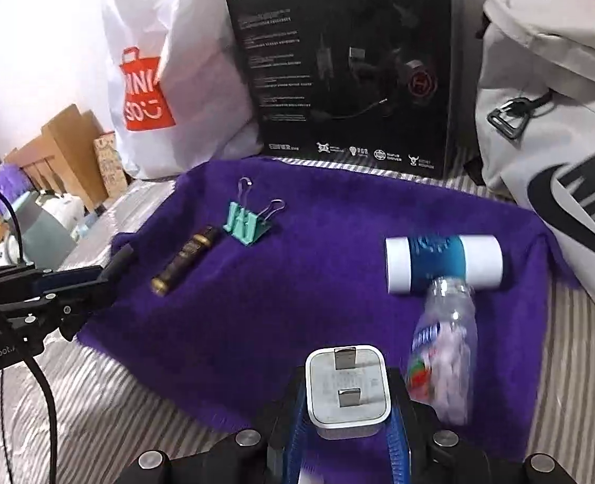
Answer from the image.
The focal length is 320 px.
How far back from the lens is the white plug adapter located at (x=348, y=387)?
9.5 centimetres

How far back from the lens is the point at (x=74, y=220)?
85.4 centimetres

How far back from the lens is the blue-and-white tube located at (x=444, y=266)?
18.1 centimetres

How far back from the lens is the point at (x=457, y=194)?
22.1 centimetres

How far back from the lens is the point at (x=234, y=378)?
19.4 centimetres

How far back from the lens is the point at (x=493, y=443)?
11.7 centimetres

